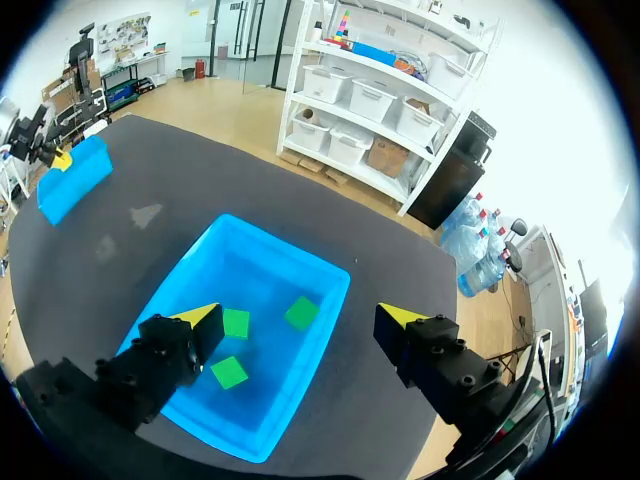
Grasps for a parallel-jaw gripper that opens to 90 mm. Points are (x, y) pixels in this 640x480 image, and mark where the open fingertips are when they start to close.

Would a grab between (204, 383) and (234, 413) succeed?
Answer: No

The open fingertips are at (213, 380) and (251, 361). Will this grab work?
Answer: Yes

